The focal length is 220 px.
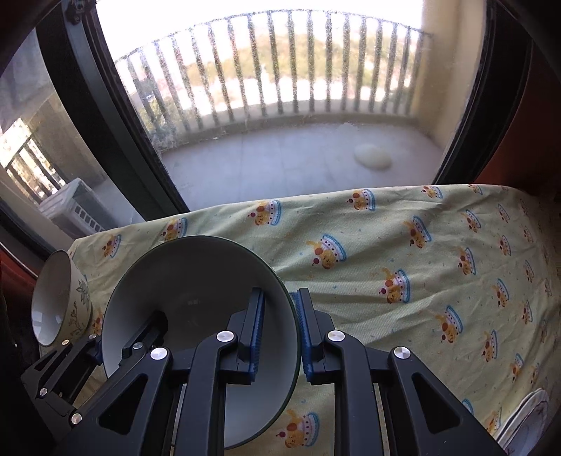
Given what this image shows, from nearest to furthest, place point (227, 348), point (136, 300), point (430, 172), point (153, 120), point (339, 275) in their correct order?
point (227, 348) → point (136, 300) → point (339, 275) → point (153, 120) → point (430, 172)

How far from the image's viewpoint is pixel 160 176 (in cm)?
40.8

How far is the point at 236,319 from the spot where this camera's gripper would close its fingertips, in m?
0.043

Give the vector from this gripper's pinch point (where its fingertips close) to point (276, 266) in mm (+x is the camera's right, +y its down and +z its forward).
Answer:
(-4, -11, 86)

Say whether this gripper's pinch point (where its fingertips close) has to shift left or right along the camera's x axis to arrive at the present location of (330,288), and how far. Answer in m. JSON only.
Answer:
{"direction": "right", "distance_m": 0.048}

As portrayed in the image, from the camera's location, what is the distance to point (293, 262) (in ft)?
0.705

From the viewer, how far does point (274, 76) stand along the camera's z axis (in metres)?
0.295

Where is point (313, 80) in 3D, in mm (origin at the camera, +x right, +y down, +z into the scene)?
(62, -285, 303)

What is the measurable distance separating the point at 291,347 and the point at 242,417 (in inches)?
2.00

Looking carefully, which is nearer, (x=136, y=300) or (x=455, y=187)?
(x=136, y=300)

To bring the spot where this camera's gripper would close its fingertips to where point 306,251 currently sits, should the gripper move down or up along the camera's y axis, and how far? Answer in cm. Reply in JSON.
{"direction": "up", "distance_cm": 2.5}

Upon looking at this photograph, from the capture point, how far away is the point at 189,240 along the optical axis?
12.9 cm

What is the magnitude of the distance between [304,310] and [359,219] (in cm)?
17.0

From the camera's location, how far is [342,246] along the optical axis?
0.714 feet

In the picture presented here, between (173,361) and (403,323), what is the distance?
7.71 inches

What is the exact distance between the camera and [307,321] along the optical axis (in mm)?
88

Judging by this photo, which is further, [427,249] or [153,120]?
[153,120]

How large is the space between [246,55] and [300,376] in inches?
17.19

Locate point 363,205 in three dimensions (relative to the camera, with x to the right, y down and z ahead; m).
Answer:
(0.102, -0.042, 0.244)

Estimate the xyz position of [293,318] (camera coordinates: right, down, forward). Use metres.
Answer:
(0.007, 0.036, 0.097)

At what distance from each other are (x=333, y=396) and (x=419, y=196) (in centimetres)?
25.8

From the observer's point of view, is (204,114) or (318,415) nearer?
(318,415)

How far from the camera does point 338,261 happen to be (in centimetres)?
21.0

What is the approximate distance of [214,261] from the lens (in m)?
0.130

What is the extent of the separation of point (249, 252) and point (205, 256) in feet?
0.105

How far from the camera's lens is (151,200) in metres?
0.394

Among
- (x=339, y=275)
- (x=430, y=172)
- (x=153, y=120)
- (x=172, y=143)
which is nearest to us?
(x=339, y=275)
